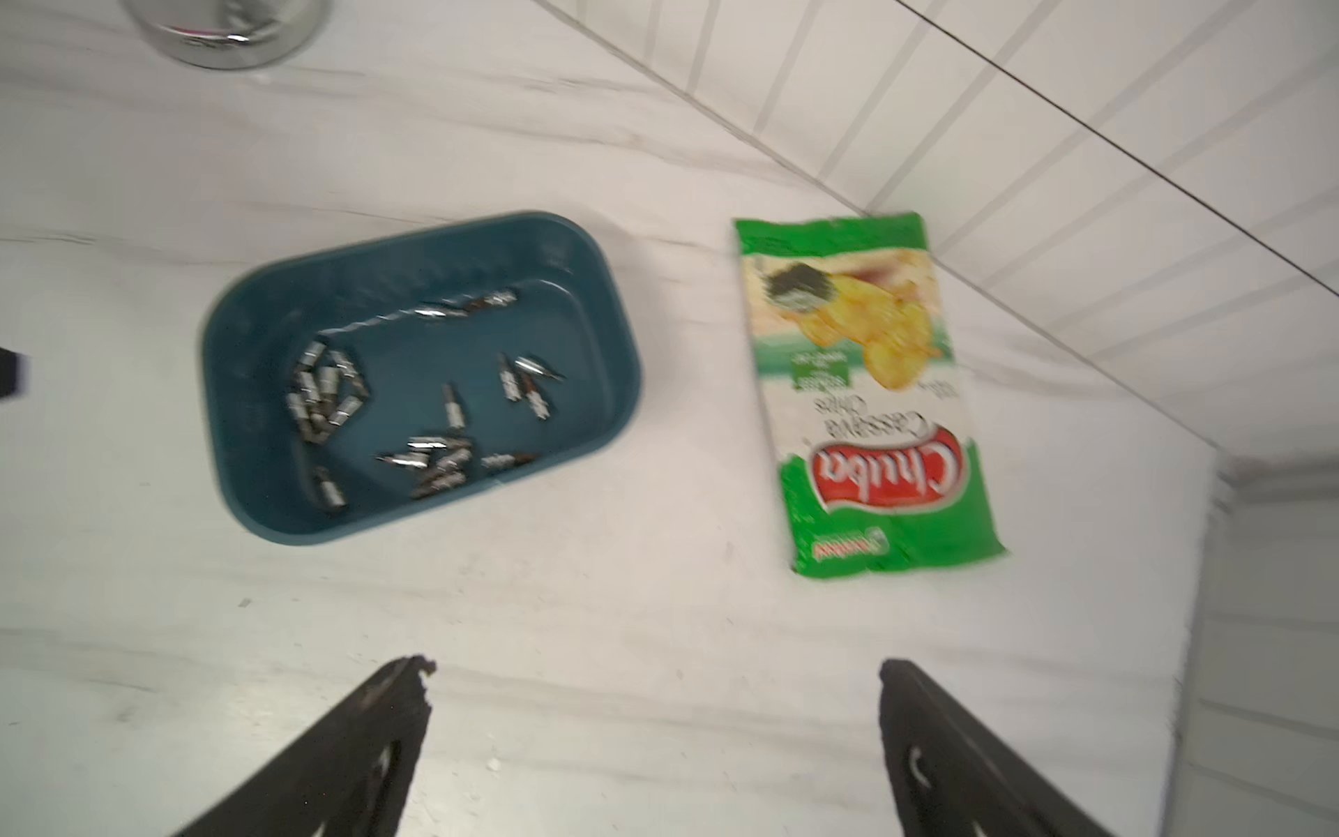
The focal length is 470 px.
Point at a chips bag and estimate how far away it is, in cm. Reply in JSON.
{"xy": [858, 370], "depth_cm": 39.1}
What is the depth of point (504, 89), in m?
0.424
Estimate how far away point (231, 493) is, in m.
0.249
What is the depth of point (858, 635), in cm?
35.1
